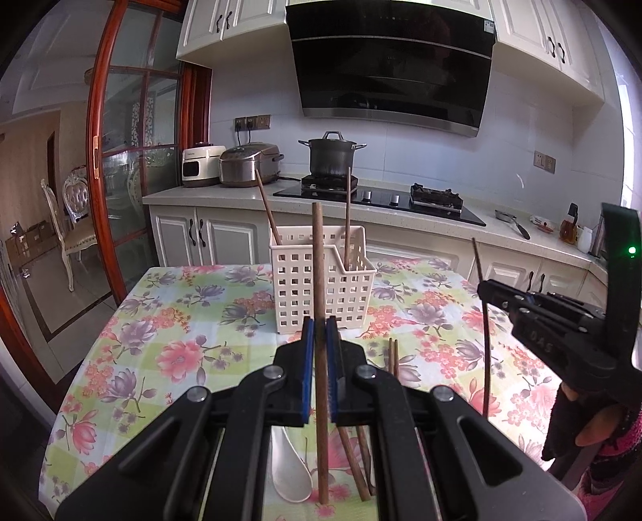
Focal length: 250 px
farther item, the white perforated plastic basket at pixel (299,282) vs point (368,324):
point (368,324)
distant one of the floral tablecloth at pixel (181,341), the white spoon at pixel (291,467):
floral tablecloth
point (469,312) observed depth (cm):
43.4
